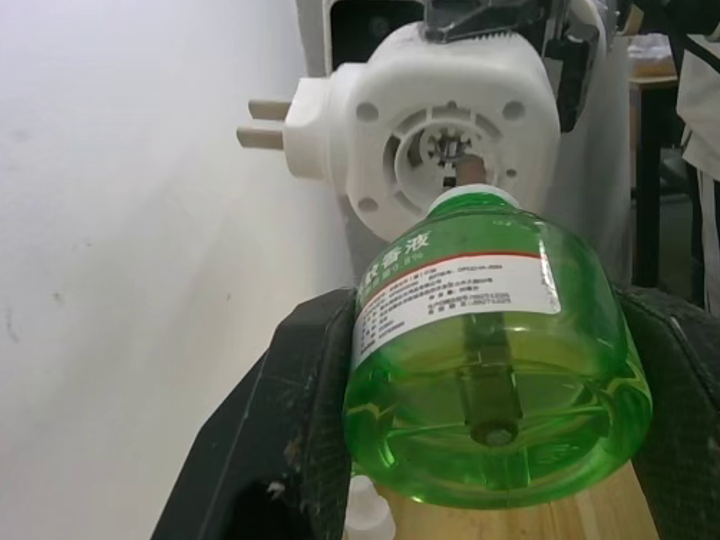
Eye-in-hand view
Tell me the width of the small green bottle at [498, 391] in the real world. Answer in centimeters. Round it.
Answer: 4 centimeters
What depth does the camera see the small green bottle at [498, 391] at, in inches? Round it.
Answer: 3 inches
